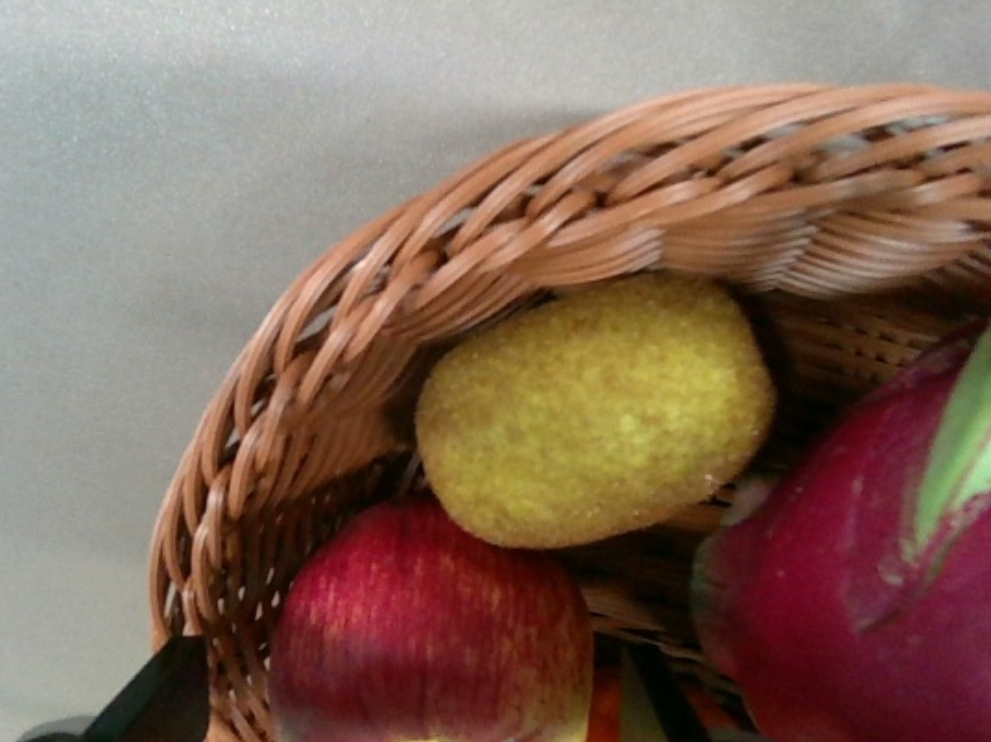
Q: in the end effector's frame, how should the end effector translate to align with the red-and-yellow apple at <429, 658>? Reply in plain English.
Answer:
Translate 0.5 centimeters to the right and 1.9 centimeters up.
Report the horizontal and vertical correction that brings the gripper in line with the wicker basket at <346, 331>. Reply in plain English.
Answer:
That's 0.8 centimeters to the left and 8.0 centimeters up.
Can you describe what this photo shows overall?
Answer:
A brown basket sits on a plain grey surface and holds several fruit-like items. A fuzzy yellow-green oval one lies near the rim, with a red apple below it and a large magenta item with a green leafy part to the right. Dark gripper tips show along the bottom edge.
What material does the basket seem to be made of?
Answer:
It seems to be made of woven wicker or a similar cane-like material.
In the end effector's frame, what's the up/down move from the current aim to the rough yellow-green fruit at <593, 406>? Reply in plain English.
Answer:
Target offset 6.7 centimeters up.
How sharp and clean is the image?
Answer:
Slightly soft and grainy
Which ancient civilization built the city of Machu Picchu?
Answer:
The Inca
